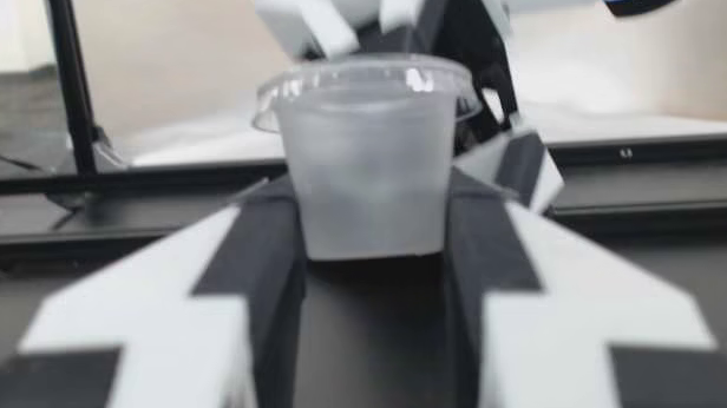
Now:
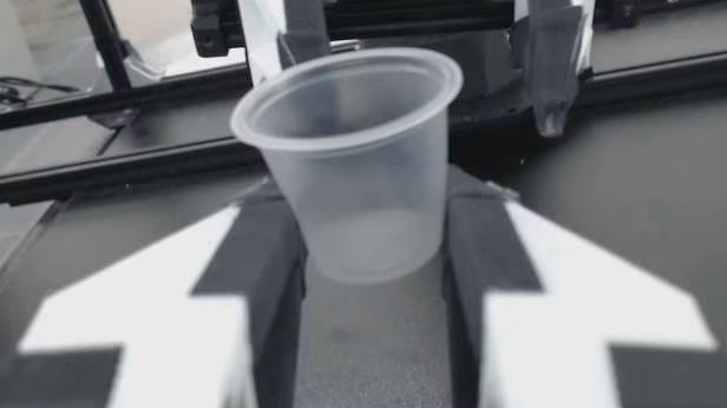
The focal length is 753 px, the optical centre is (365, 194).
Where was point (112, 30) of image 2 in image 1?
[87, 113]
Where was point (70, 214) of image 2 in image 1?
[13, 283]
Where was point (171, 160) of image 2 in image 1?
[126, 244]
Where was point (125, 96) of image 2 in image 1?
[88, 179]
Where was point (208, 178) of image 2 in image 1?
hidden
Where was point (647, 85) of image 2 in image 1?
[598, 225]
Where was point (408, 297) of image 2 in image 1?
[349, 399]
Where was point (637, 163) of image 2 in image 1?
hidden
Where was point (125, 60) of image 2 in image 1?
[95, 145]
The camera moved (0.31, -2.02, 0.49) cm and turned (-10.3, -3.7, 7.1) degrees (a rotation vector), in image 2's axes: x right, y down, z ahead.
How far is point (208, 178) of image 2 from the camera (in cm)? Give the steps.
In image 1: hidden, so can't triangulate
Depth by eye ≈ 55.9 cm
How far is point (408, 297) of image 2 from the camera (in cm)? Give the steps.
In image 1: (349, 399)
Lens distortion: small
Without the rotation = (349, 399) rotated by (10.3, 3.7, -7.1) degrees = (414, 257)
Parallax in y = 257 − 297 = -40 px
Pixels from centre = 257 − 194 = 63 px
Depth = (focal length × move down − pixels from centre × move ahead) ÷ parallax = (753 × (-2.02) − 63 × 0.49) ÷ (-40) = (-1521.06 − 30.87) ÷ (-40) = -1551.93 ÷ (-40) = 38.8 cm
